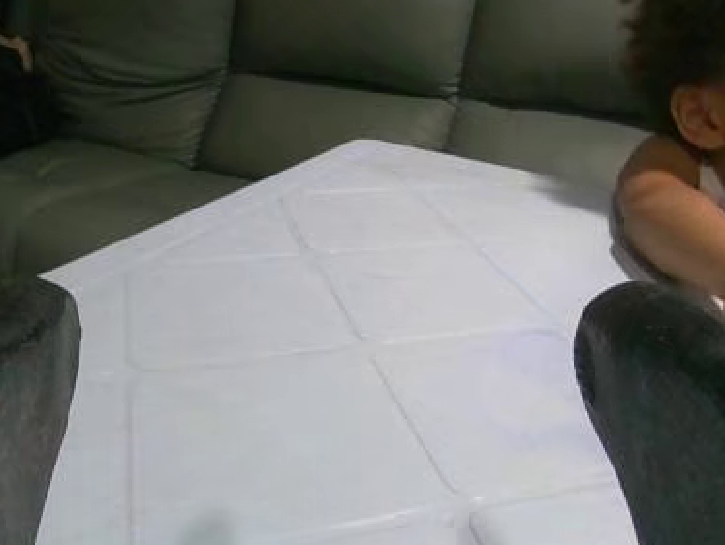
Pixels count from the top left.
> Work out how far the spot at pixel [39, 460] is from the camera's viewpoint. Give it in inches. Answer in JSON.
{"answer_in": 3.3}
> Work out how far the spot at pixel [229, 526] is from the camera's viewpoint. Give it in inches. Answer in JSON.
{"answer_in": 9.7}
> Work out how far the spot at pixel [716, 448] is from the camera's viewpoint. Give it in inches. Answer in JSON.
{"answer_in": 3.0}
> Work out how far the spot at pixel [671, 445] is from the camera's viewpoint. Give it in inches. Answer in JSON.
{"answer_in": 3.3}
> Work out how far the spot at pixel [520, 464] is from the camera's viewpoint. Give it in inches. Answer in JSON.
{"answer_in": 11.8}
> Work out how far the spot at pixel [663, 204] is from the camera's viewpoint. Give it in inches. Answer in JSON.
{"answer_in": 20.1}
